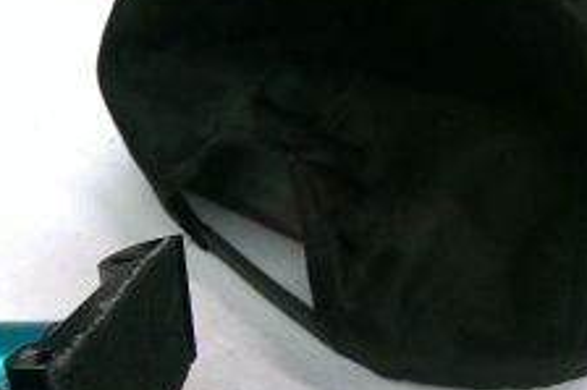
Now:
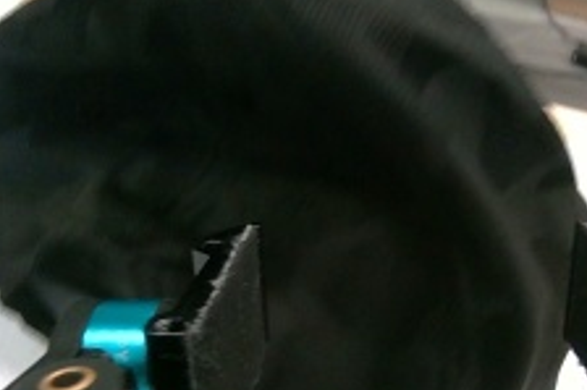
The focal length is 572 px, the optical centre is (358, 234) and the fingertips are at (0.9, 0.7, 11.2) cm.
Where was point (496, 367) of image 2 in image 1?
out of view
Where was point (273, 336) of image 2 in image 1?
[417, 234]
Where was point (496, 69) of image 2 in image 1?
out of view
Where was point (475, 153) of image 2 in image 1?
out of view
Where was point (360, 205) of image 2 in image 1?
[498, 116]
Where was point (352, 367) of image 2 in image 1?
[490, 263]
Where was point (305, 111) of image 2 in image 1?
[456, 24]
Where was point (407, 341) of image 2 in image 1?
[543, 241]
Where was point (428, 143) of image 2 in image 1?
[580, 54]
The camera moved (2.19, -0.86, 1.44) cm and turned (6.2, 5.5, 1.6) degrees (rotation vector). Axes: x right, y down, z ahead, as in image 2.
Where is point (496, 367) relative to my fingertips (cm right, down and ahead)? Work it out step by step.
Same point in image 1: out of view, so can't triangulate
Depth ≈ 12.7 cm
Right of the camera = (x - centre x) · depth / focal length = (496 - 358) · 12.7 / 572 = 3.1 cm
Down from the camera = (y - centre y) · depth / focal length = (367 - 234) · 12.7 / 572 = 3.0 cm
From the fingertips = (right, down, depth) - fingertips = (3.1, 3.0, 12.7) - (0.9, 0.7, 11.2) = (2.2, 2.3, 1.5) cm
Between the fingers? no
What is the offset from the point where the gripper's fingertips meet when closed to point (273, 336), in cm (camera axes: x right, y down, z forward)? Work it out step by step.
Same point in image 1: (417, 234)
Lens distortion: small
Corrected for the turn = (417, 234) rotated by (-6.2, -5.5, -1.6) degrees = (363, 295)
Disparity in x = 363 - 273 = 90 px
Pixels from centre = 363 - 358 = 5 px
Depth = (focal length · move right - pixels from centre · move ahead) / disparity = (572 · 2.19 - 5 · 1.44) / 90 = (1252.68 - 7.2) / 90 = 1245.48 / 90 = 13.8 cm
Right of the camera = (x - centre x) · depth / focal length = (273 - 358) · 13.8 / 572 = -2.1 cm
Down from the camera = (y - centre y) · depth / focal length = (336 - 234) · 13.8 / 572 = 2.5 cm
From the fingertips = (right, down, depth) - fingertips = (-2.1, 2.5, 13.8) - (0.9, 0.7, 11.2) = (-3.0, 1.8, 2.6) cm
Between the fingers? no
